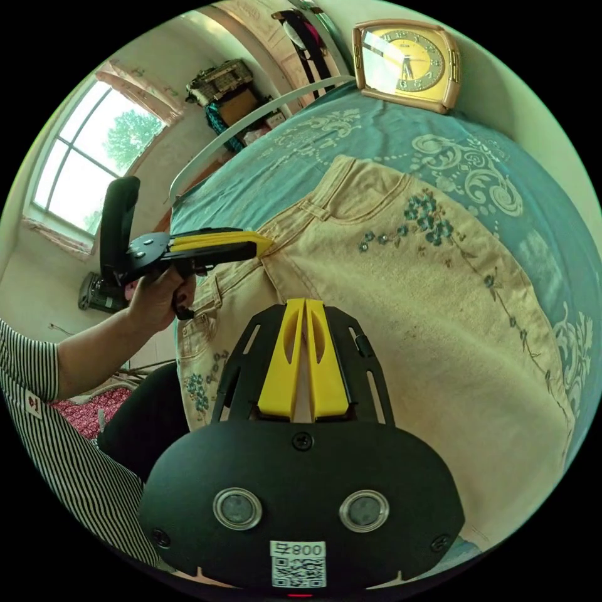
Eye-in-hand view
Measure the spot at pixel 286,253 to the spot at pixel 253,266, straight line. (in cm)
Roughly 5.2 cm.
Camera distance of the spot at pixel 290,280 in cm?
Roughly 20.6 cm.
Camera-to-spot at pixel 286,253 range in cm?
Roughly 22.1 cm.
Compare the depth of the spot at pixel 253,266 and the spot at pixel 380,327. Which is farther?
The spot at pixel 253,266.
